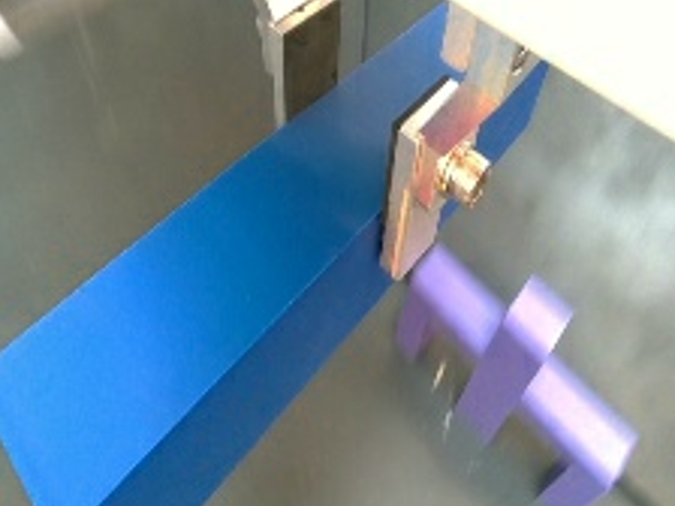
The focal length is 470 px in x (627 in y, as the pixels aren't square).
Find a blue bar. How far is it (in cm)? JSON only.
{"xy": [122, 411], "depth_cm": 10.8}
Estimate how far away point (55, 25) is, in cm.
27.4
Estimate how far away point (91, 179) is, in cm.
29.0
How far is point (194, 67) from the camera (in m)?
0.324
